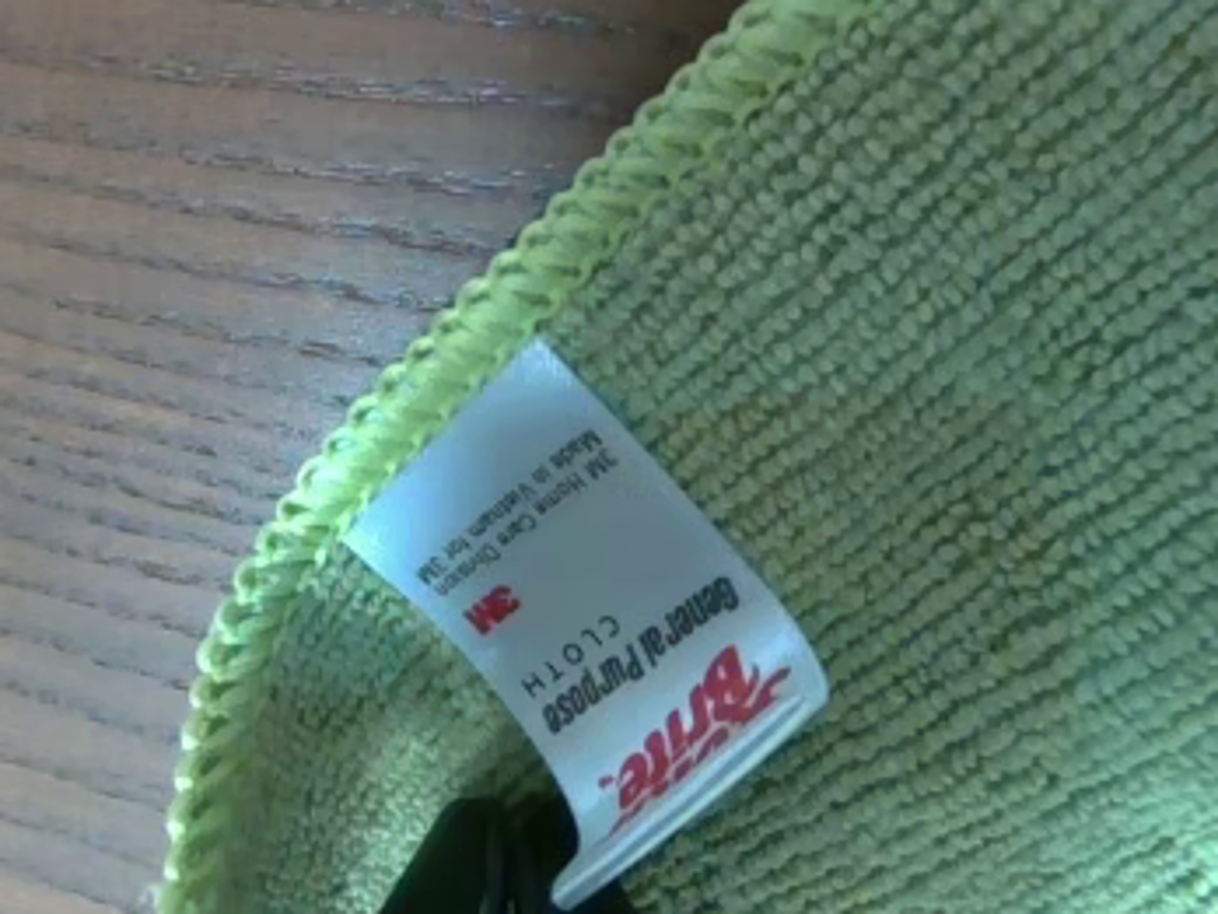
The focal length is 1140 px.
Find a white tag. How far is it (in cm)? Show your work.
Pixel: (533, 530)
Endpoints: (418, 459), (709, 799)
Span in the image = sqrt((709 - 418)^2 + (799 - 459)^2) = 448 px
Real span: about 3.2 cm
Depth = focal length * real span / span in the image = 1140 * 3.2 / 448 = 8.1 cm
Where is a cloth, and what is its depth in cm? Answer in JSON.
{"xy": [1076, 274], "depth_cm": 6.9}
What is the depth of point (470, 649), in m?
0.084
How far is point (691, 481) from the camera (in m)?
0.079
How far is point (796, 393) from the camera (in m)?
0.075
